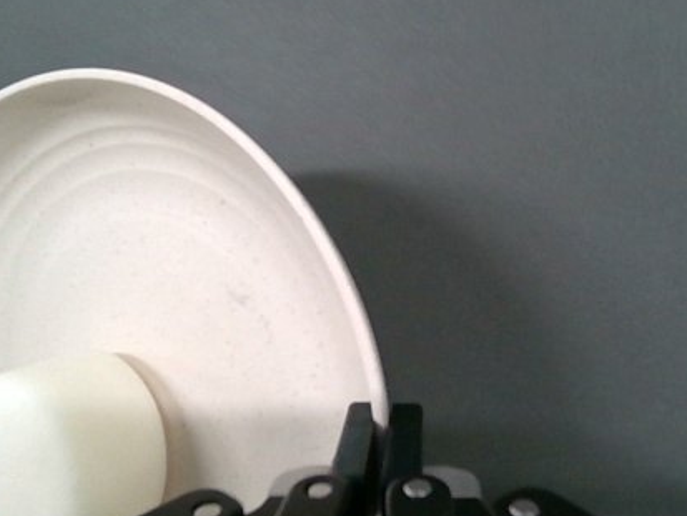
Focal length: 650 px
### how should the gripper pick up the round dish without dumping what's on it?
pinch it firmly by the rim and keep it level as you lift so the thing on it doesn't slide off.

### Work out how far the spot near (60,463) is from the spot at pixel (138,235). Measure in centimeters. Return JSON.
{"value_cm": 6.4}

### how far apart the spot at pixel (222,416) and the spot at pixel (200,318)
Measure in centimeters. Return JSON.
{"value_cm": 2.9}

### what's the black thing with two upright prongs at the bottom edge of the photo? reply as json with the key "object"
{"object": "robot gripper"}

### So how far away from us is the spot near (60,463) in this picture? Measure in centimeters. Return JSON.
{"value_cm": 16.9}

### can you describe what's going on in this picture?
a pale, off-white round dish sits on a plain dark grey surface, with a smooth cream-coloured object resting in it at the lower left. black gripper fingers are at the dish's rim, and the dish casts a soft shadow to the right.

